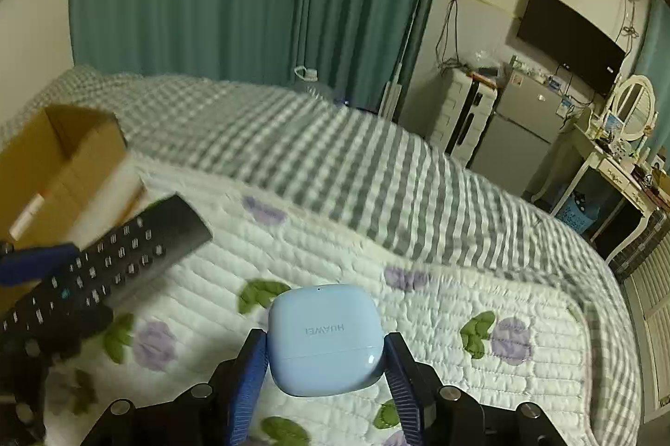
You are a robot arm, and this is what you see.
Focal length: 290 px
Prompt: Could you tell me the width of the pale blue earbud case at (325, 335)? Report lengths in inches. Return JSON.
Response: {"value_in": 1.8}

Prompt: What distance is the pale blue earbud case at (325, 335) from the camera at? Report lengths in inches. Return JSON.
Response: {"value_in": 4.2}

